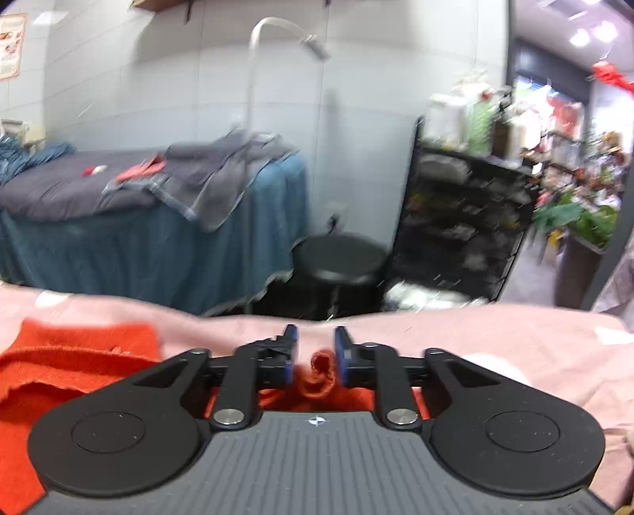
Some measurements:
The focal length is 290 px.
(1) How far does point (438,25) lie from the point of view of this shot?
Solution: 0.828m
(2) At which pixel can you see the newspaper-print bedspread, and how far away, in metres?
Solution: no newspaper-print bedspread in this image
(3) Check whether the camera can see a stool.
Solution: yes
